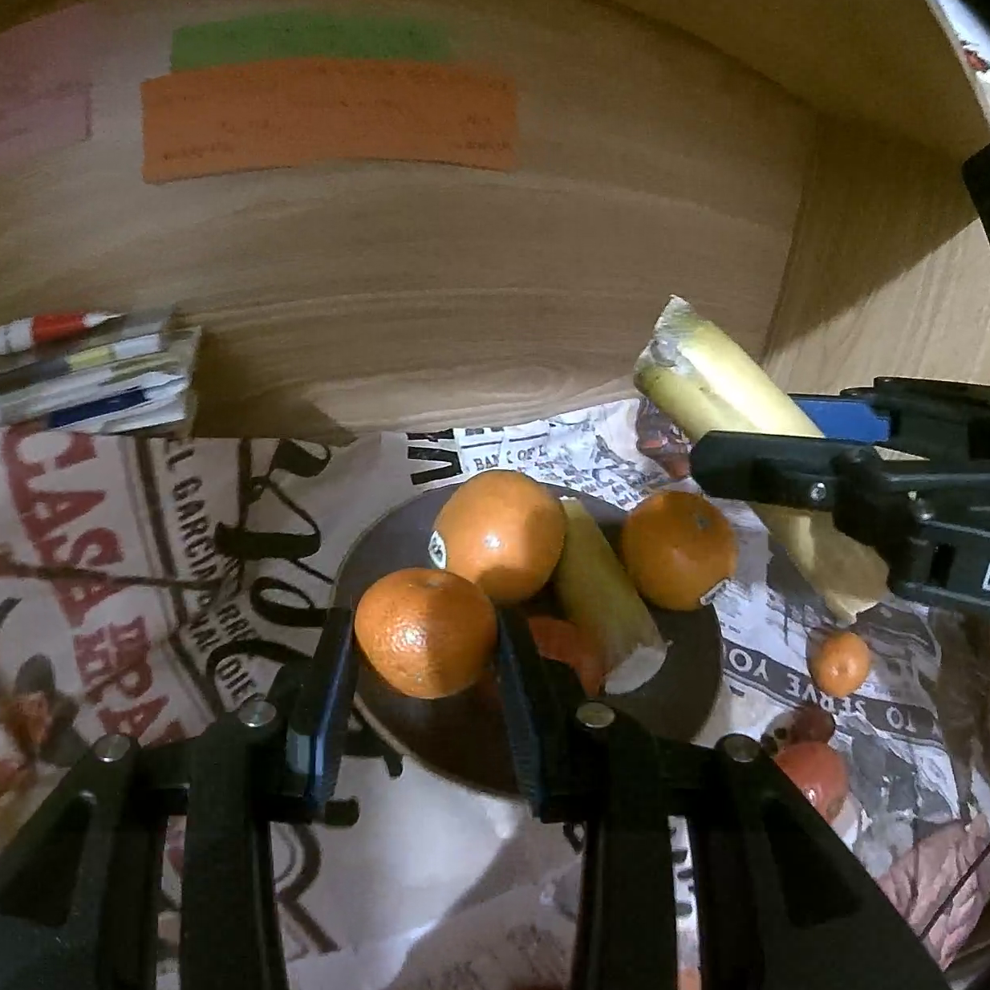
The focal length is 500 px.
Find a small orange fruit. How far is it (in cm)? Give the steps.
Pixel: (425, 624)
Edge pixels: (354, 627), (496, 640)
Size in the image = √((496 − 354)² + (640 − 627)²) = 143 px
Physical size ≈ 3.2 cm
Distance = focal length × physical size / size in the image = 500 × 3.2 / 143 = 11.2 cm
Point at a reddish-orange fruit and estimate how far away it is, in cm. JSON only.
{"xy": [501, 530], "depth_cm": 21.0}
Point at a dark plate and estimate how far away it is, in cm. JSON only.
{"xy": [456, 736], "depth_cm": 18.1}
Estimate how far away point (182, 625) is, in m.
0.20
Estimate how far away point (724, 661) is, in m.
0.22
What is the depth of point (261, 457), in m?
0.21
